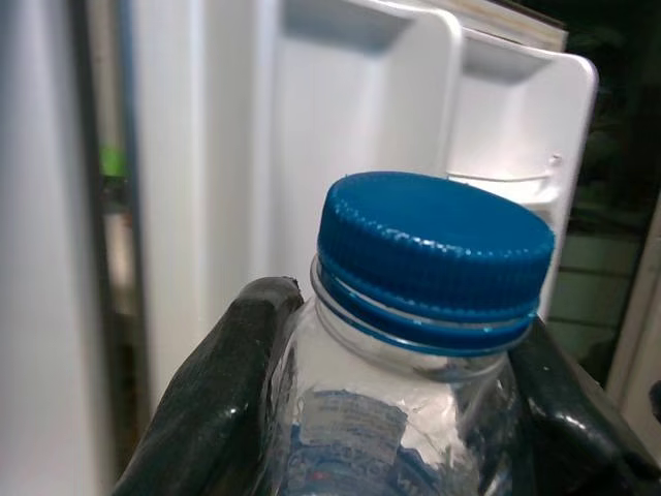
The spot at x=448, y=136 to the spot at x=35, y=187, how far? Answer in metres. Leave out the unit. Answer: 0.272
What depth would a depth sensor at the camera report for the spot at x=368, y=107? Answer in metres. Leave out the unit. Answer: 0.313
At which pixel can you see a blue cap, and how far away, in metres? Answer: x=434, y=249, 0.053 metres
